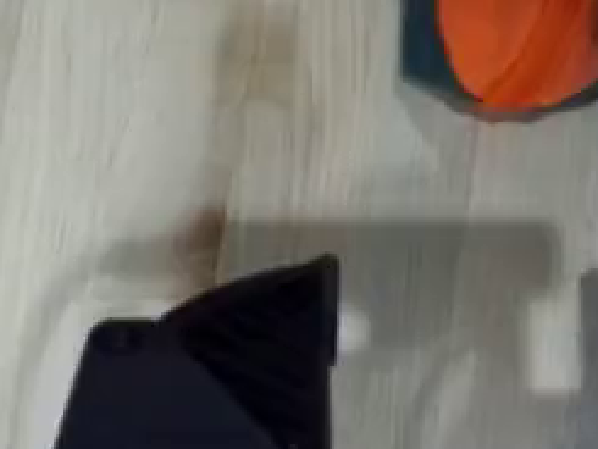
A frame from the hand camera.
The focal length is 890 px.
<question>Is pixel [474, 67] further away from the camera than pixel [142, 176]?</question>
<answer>no</answer>
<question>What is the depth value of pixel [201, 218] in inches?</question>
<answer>13.5</answer>
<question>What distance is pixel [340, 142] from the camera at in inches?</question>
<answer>13.5</answer>
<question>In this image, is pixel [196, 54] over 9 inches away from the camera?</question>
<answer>yes</answer>
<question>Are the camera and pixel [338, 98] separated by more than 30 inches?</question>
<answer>no</answer>
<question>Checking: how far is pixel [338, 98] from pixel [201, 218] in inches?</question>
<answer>2.8</answer>
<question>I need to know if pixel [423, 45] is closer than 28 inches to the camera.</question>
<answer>yes</answer>
